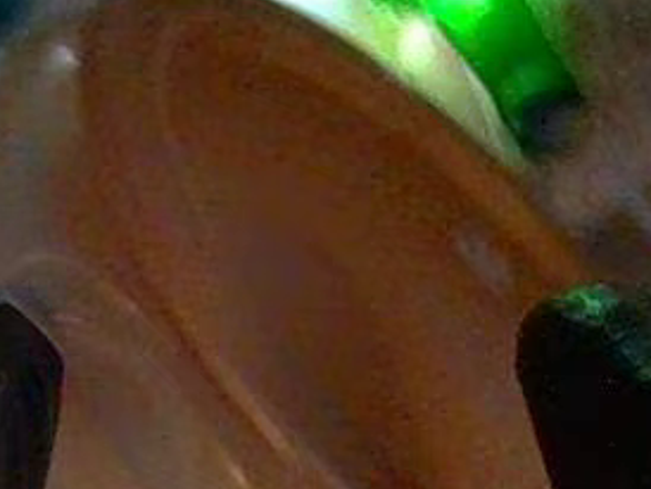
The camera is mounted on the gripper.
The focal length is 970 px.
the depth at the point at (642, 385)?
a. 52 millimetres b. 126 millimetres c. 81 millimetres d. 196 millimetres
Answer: c
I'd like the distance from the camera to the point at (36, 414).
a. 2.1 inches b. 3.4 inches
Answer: b
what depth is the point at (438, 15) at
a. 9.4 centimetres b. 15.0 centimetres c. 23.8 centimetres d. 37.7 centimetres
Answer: d
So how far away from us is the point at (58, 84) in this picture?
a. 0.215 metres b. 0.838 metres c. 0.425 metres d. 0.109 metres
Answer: d
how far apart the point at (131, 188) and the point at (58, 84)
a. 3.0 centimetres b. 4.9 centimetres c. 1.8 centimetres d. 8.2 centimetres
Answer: c
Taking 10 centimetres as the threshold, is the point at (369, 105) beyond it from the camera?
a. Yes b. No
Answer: a
